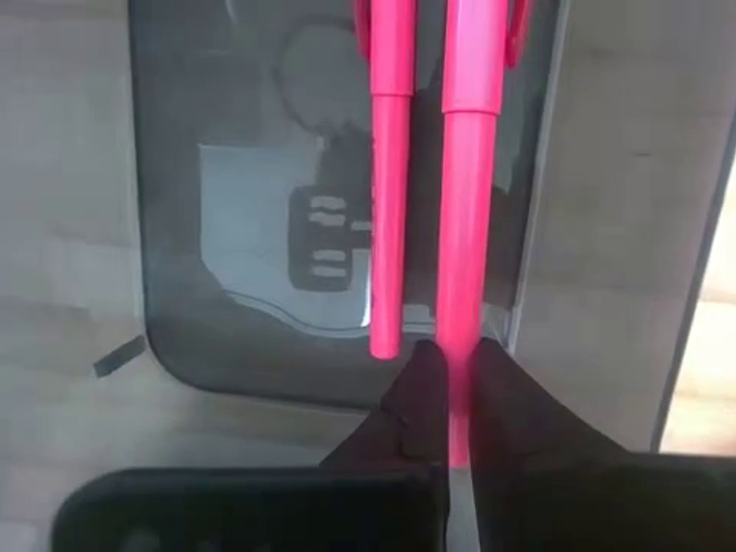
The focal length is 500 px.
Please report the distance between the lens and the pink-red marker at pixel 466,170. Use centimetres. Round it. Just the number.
9
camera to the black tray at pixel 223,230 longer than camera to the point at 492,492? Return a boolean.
true
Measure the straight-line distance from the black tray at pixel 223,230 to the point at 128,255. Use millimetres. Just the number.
34
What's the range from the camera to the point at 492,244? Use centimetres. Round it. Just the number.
15
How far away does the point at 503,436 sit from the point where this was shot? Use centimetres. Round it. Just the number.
7
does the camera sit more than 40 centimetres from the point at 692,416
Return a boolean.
false
